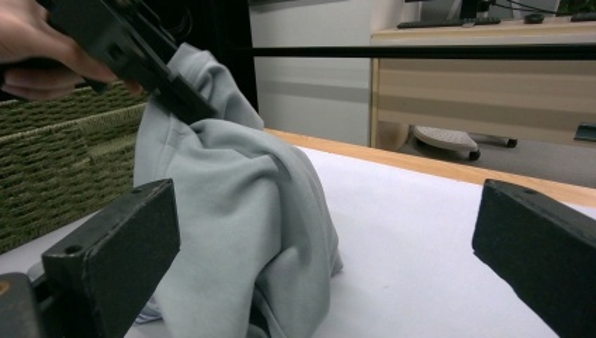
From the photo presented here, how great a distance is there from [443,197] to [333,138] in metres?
1.353

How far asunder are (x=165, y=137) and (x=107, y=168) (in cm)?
25.5

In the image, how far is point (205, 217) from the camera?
0.185 metres

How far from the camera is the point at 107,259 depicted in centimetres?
6.1

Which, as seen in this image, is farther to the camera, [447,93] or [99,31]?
[447,93]

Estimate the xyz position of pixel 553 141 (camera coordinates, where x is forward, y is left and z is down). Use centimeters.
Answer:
(115.1, -97.1, -10.3)

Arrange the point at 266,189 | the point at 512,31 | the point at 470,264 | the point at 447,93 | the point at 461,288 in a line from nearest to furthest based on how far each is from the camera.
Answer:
the point at 266,189 < the point at 461,288 < the point at 470,264 < the point at 512,31 < the point at 447,93

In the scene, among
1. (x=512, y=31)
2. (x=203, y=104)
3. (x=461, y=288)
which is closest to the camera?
(x=203, y=104)

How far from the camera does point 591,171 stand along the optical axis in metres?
1.514

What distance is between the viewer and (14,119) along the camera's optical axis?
1.703 ft

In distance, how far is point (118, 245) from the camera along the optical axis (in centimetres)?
6.4

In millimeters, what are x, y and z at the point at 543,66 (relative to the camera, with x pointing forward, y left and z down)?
(1078, -874, -361)

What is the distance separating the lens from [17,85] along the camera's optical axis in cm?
21.8

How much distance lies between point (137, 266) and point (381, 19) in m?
1.580

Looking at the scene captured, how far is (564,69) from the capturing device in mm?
1049

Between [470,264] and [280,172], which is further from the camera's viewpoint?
[470,264]

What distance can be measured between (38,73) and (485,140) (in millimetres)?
2225

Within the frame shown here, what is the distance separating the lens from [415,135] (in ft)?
6.489

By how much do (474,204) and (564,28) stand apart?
107.8 centimetres

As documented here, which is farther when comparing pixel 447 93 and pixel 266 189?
pixel 447 93

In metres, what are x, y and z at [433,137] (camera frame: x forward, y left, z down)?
(1.845, -0.824, -0.189)

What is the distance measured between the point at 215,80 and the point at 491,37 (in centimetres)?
124.9

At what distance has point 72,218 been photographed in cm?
38.2
